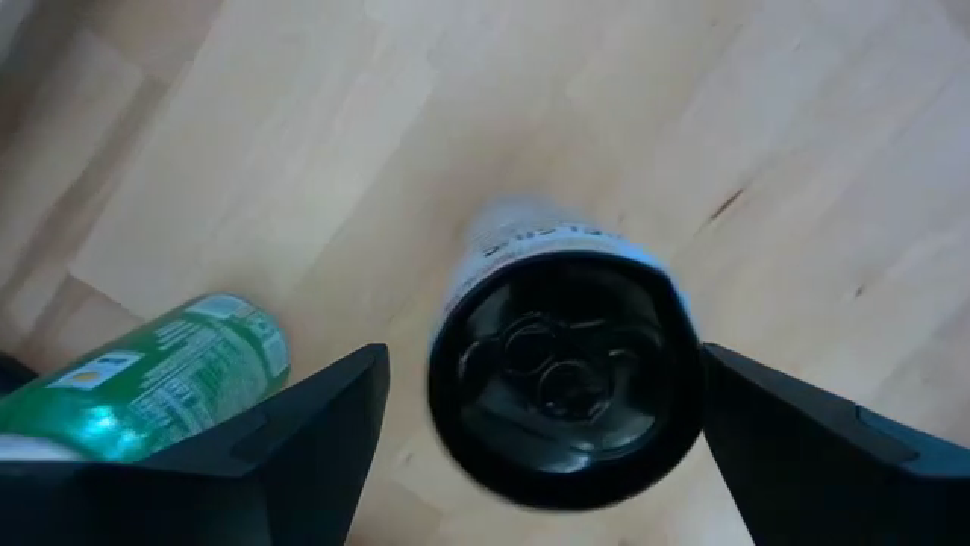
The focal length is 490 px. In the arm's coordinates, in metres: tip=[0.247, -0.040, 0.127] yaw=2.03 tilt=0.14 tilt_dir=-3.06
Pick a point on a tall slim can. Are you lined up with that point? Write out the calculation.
Tall slim can: pixel (564, 364)
Where the gripper would land: (534, 363)
Offset right in the picture: about 0.005 m
Offset up in the picture: about 0.003 m
Picture right, in the arm's axes = (cos(yaw), sin(yaw)) = (cos(2.03), sin(2.03)) = (-0.443, 0.896)
Picture up, in the arm's axes = (-sin(yaw), cos(yaw)) = (-0.896, -0.443)
Move = offset right * picture right + offset up * picture up = 0.005 * (-0.443, 0.896) + 0.003 * (-0.896, -0.443) = (-0.005, 0.003) m
Target = tip + move = (0.247, -0.040) + (-0.005, 0.003) = (0.242, -0.037) m
Distance to move = sqrt((-0.005)^2 + 0.003^2) = 0.006 m
Lined up (within 0.02 m)? 0.006 < 0.02, so yes
